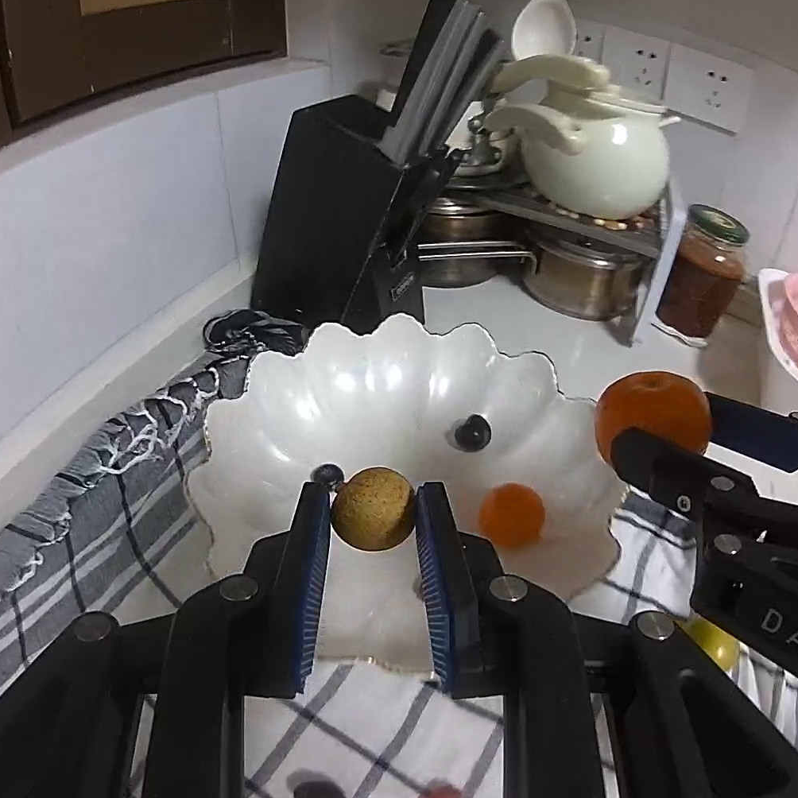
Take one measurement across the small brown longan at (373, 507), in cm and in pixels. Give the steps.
True size ≈ 2.2 cm
Edges: (372, 551), (374, 467)
Size in the image = √((374 - 372)² + (551 - 467)²) = 84 px
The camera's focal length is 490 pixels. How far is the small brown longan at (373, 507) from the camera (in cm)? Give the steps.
Depth = focal length · true size / size in the image = 490 · 2.2 / 84 = 12.8 cm
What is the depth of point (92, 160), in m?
0.304
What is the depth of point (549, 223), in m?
0.450
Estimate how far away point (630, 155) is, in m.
0.372
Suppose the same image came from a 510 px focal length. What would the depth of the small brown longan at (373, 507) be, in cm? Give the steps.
Depth = focal length · true size / size in the image = 510 · 2.2 / 84 = 13.4 cm
